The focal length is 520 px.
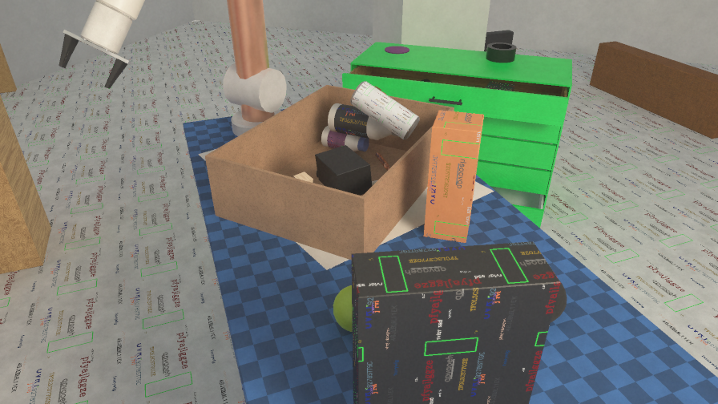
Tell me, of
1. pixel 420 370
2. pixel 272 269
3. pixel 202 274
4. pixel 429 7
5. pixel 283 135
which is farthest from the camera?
pixel 429 7

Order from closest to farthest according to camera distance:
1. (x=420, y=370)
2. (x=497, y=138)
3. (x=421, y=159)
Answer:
(x=420, y=370) → (x=421, y=159) → (x=497, y=138)

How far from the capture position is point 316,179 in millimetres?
1033

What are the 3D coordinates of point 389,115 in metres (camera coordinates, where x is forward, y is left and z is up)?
(0.987, -0.059, 0.164)

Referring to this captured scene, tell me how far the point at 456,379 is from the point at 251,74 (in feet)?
2.817

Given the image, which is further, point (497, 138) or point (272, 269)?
point (497, 138)

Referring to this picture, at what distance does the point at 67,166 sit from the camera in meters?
2.416

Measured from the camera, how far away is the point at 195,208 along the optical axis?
6.906ft

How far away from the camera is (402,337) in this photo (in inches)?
17.73

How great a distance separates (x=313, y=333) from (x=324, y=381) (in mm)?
80

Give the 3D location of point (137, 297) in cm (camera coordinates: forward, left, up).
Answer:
(165.2, 70.8, -30.6)

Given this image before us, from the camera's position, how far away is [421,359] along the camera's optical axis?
0.468m

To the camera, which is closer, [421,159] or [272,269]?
[272,269]

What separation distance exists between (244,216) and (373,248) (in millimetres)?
234

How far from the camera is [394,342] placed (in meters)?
0.452

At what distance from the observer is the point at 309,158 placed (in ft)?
3.656

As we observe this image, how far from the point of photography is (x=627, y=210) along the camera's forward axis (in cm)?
208.2

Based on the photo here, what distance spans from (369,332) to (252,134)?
60.4 cm

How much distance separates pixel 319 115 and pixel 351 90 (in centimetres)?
9.0

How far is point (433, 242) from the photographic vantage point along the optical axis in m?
0.860

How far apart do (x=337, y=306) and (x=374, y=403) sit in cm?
18.8

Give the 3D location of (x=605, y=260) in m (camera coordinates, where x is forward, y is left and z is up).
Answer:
(1.810, -0.863, -0.203)

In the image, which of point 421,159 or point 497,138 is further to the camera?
point 497,138
